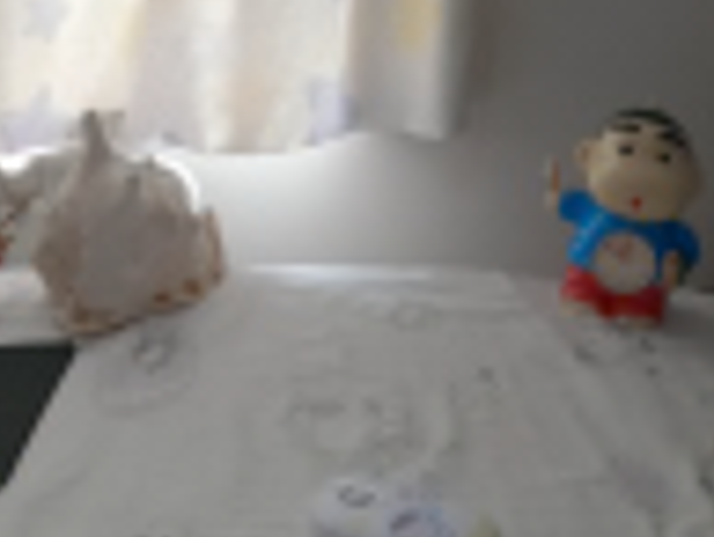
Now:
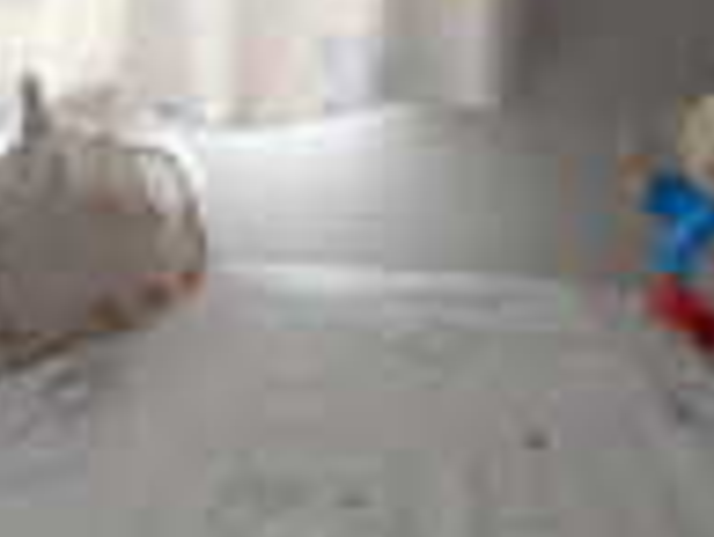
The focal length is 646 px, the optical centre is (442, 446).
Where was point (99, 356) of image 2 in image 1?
[164, 329]
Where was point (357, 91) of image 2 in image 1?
[331, 124]
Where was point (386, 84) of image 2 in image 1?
[352, 116]
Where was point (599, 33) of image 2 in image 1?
[526, 70]
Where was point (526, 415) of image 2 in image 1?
[479, 359]
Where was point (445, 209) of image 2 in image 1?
[400, 217]
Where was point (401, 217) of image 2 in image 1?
[363, 224]
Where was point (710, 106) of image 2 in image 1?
[607, 141]
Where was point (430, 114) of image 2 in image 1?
[388, 140]
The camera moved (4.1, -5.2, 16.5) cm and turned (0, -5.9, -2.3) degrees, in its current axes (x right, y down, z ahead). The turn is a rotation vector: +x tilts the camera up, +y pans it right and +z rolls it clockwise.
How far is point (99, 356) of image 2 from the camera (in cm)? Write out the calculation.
Match in image 1: (164, 329)
Lens distortion: too large to triangulate
Depth ≈ 38.0 cm
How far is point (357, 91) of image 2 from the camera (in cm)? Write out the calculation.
Match in image 1: (331, 124)
Lens distortion: too large to triangulate
Depth ≈ 58.0 cm
